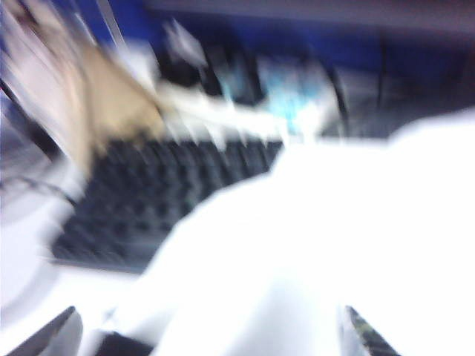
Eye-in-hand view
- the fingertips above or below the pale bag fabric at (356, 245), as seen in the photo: below
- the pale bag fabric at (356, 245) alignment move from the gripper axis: right 2.5 inches, down 1.4 inches
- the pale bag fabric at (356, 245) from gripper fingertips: 3.8 inches
